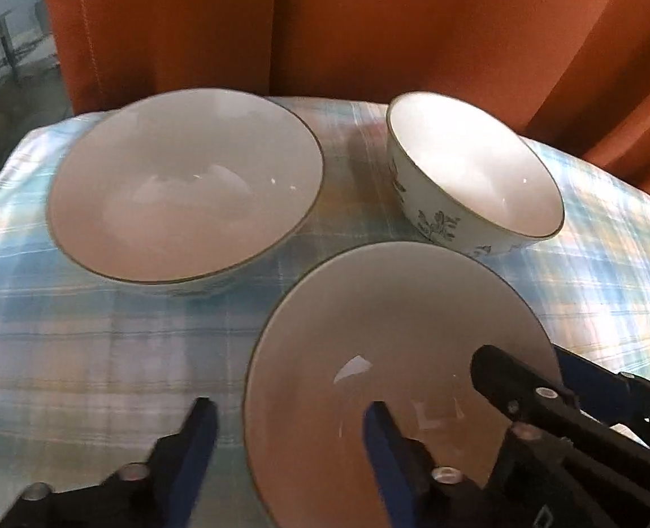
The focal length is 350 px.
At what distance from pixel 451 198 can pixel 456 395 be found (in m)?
0.090

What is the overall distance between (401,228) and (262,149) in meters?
0.107

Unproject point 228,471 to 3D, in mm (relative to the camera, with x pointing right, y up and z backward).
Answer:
(-43, -93, -133)

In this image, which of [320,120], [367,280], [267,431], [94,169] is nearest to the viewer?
[267,431]

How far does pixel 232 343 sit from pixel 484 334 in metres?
0.118

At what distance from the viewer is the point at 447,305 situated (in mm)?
126

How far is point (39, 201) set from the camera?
19.0cm

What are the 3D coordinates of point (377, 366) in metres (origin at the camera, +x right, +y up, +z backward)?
(0.020, -0.038, -0.125)

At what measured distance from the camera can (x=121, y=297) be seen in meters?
0.168

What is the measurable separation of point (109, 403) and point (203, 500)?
0.067 meters

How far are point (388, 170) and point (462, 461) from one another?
208 mm

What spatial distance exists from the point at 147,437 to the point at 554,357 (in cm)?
17.9

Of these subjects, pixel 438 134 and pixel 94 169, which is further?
pixel 438 134

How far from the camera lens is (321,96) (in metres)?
0.307

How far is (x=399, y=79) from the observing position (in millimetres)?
301

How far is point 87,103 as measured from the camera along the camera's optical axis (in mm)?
259

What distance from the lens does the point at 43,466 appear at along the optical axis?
0.351 ft

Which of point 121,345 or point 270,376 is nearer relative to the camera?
point 270,376

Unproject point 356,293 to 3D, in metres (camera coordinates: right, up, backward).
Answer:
(0.011, -0.010, -0.121)

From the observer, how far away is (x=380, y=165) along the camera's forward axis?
261mm

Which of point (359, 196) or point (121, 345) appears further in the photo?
point (359, 196)

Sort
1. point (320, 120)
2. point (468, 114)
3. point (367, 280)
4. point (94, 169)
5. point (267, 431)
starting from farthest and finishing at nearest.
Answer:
point (320, 120)
point (468, 114)
point (94, 169)
point (367, 280)
point (267, 431)

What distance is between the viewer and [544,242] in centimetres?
26.9
